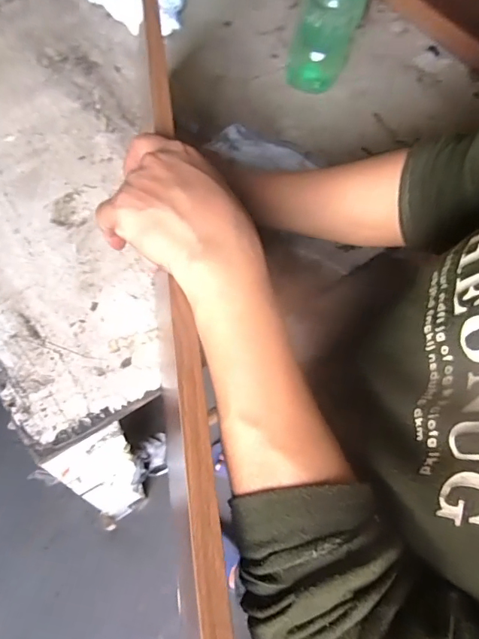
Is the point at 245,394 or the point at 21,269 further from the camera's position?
the point at 21,269

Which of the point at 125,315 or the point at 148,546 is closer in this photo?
the point at 125,315

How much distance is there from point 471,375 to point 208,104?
0.64 m

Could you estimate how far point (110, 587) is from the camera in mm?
1052

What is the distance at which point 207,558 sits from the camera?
0.661ft

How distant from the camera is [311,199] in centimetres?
44.1

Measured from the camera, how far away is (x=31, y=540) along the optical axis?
1067mm

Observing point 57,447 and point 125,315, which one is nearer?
point 57,447

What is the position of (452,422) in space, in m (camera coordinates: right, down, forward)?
(0.098, 0.052, 0.225)

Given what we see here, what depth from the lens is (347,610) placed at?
189mm

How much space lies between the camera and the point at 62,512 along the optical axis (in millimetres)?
1116

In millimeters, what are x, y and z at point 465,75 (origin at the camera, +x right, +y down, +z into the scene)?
(362, -394, 860)

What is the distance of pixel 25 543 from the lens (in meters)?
1.06

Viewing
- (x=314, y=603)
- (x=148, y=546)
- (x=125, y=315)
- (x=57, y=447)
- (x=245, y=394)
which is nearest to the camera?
(x=314, y=603)

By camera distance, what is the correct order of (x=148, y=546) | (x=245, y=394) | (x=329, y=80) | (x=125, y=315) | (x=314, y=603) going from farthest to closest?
(x=148, y=546)
(x=329, y=80)
(x=125, y=315)
(x=245, y=394)
(x=314, y=603)

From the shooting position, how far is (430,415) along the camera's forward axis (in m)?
0.24

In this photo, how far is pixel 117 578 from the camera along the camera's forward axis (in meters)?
1.07

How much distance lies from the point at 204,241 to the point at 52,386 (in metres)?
0.32

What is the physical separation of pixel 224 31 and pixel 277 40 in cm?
9.4

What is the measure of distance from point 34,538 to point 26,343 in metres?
0.86

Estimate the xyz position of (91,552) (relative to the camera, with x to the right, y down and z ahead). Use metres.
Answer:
(-0.402, 0.631, 1.084)

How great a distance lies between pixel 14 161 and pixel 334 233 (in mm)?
474

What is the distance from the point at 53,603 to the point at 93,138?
3.574ft
